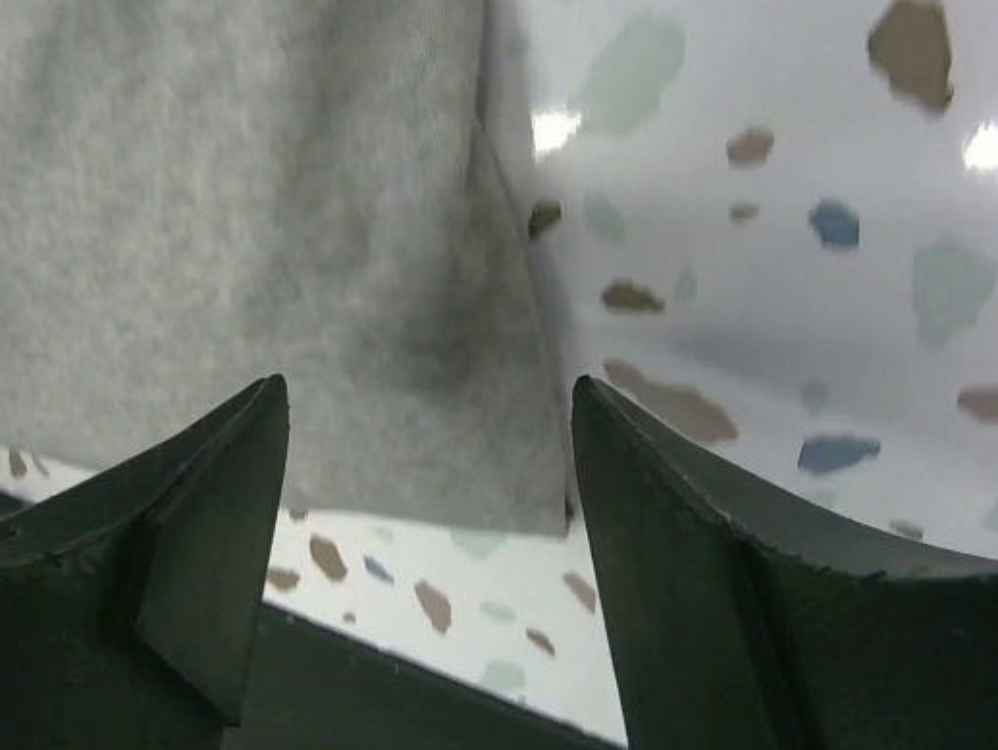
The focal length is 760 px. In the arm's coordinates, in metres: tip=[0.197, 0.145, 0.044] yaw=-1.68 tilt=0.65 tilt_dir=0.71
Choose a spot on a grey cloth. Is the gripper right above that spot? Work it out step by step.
Grey cloth: at (139, 80)
Where the gripper would land: (477, 343)
Gap right in the picture ≈ -0.077 m
Gap up in the picture ≈ 0.053 m
Picture right, in the arm's axes = (cos(yaw), sin(yaw)) = (cos(-1.68), sin(-1.68)) = (-0.109, -0.994)
Picture up, in the arm's axes = (-sin(yaw), cos(yaw)) = (0.994, -0.109)
Move = gap right × picture right + gap up × picture up = -0.077 × (-0.109, -0.994) + 0.053 × (0.994, -0.109) = (0.061, 0.071) m
Target = tip + move = (0.197, 0.145) + (0.061, 0.071) = (0.258, 0.216) m
Length of the move = √(0.061² + 0.071²) = 0.094 m
Lined up (within 0.02 m)? 0.094 ≥ 0.02, so no
